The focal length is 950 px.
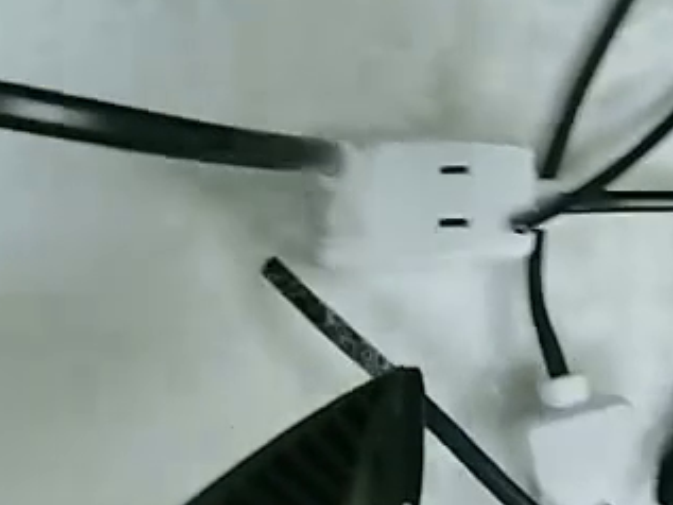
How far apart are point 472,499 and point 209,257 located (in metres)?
0.085

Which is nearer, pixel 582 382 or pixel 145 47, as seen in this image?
pixel 582 382

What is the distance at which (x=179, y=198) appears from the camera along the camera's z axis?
0.775ft

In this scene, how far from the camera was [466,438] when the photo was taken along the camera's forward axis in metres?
0.208

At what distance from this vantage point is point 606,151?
9.21 inches

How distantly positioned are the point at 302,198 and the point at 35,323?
6.7cm

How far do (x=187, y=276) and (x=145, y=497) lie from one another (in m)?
0.051

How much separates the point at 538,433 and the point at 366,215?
62 millimetres

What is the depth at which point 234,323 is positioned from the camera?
0.233 m

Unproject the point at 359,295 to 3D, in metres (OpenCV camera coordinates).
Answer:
(0.006, 0.011, 0.233)

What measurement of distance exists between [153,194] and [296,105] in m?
0.040

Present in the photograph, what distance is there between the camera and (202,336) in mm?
233

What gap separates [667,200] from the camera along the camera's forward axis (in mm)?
225

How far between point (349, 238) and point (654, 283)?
0.078 m

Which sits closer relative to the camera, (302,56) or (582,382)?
(582,382)

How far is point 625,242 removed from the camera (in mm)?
232

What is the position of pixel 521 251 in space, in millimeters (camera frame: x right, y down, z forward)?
(42, 0, 218)

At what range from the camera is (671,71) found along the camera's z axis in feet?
0.772

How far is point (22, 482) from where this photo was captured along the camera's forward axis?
0.231m

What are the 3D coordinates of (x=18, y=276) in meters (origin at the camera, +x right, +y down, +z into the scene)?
(-0.072, 0.006, 0.235)

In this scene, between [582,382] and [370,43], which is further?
[370,43]
